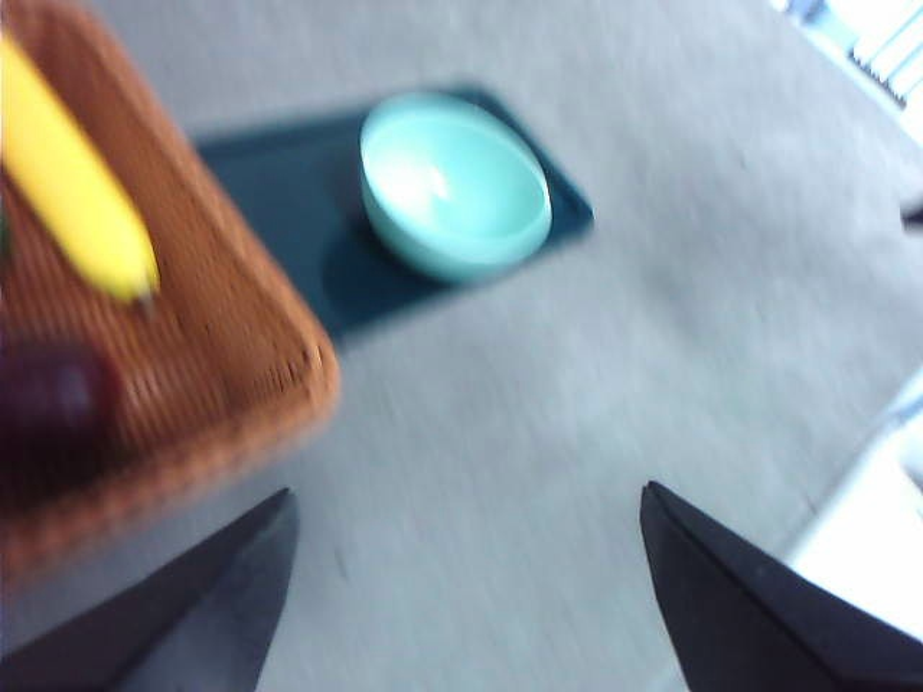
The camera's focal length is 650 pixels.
Self-check: in my camera frame, up or down to aim at the banana located at x=52, y=162?
=> Up.
In this wrist-cam shot, should you move up or down to point straight at the black tray located at x=290, y=173?
=> Up.
What's the hand-relative offset to the teal bowl located at x=456, y=202? No need to be exact.
=> Left 1 centimeter, up 1 centimeter, forward 36 centimeters.
I need the approach-axis distance from the fingertips to the black tray located at x=290, y=173. No need to be exact.
=> 33 centimeters.
Is the gripper currently to the right of the banana located at x=52, y=162, so that it must move left?
=> Yep.
Tell me the along-axis distance from the gripper's tips to the wicker basket located at x=228, y=371. No need to be exact.
=> 19 centimeters.
Compute the lateral displacement of the wicker basket located at x=228, y=371 from the center of the fingertips. No need to be exact.
=> Left 12 centimeters.
After going 40 centimeters forward, am I still short of the banana located at x=52, y=162?
=> Nope.
